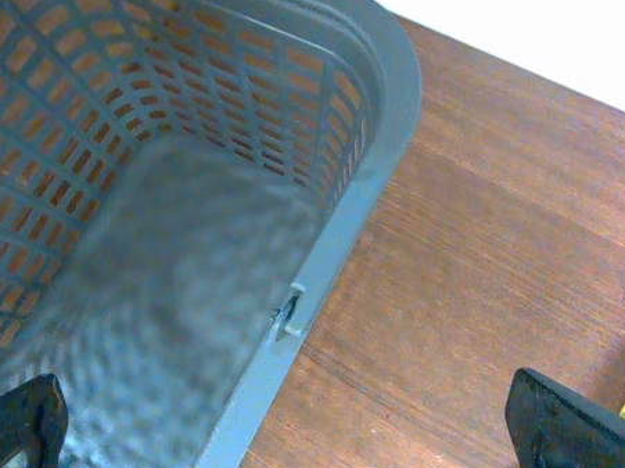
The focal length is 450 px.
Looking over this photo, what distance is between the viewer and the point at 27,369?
43.9 centimetres

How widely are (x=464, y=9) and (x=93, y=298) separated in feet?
1.71

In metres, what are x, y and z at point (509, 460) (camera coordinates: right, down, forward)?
(0.187, 0.216, 0.433)

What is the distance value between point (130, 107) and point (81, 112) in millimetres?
69

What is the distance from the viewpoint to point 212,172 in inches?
19.29

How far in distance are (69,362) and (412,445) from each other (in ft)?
1.15

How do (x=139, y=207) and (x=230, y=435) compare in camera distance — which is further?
(x=139, y=207)

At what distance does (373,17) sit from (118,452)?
0.43 metres

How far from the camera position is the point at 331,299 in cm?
48.0

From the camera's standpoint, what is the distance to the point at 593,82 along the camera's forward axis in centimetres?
51.8

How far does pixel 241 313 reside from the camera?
448 millimetres

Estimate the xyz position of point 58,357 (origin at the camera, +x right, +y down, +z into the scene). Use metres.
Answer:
(-0.259, 0.127, 0.442)

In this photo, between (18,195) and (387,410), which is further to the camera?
(387,410)

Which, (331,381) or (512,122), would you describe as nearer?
(331,381)

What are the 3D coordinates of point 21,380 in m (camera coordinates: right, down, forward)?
(-0.295, 0.148, 0.436)

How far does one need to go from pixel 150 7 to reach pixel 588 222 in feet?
1.54

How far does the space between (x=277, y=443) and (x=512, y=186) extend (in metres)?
0.37

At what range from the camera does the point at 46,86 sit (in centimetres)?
33.4

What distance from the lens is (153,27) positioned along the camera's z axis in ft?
1.07

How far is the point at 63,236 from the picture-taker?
1.449 feet

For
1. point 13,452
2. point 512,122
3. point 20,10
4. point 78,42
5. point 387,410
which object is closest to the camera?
point 13,452

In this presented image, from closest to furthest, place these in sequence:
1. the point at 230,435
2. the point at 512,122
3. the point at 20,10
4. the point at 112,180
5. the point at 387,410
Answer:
the point at 230,435 < the point at 20,10 < the point at 387,410 < the point at 112,180 < the point at 512,122

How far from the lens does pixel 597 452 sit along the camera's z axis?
2.78 inches
